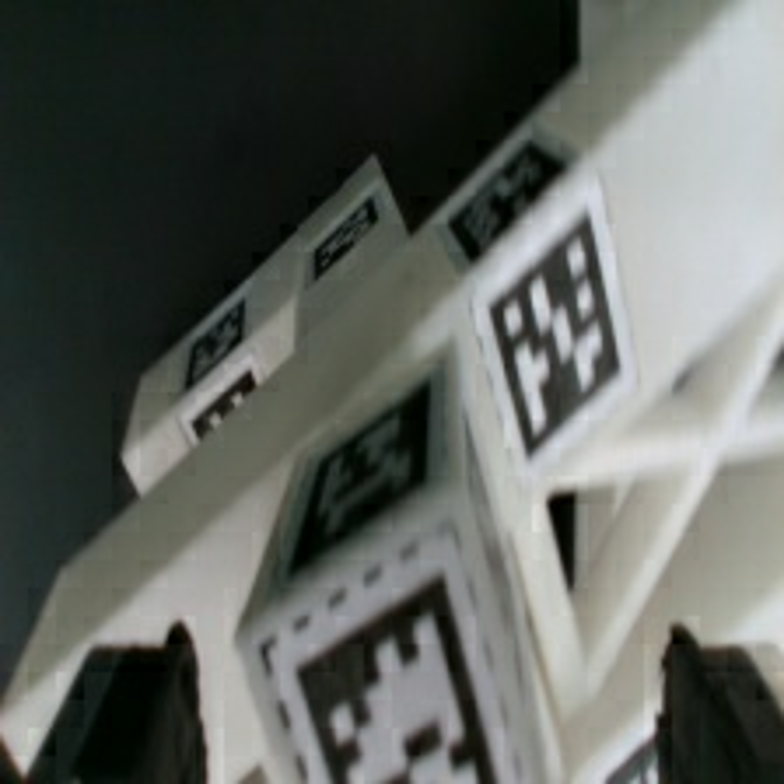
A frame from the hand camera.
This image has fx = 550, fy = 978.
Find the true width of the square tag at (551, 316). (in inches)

Around 1.1 in, I'd say.

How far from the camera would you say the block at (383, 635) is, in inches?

Close to 2.6 in.

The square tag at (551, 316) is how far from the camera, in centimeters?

Depth: 10.2 cm.

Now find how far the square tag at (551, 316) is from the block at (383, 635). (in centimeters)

Straight line: 5.3 cm.

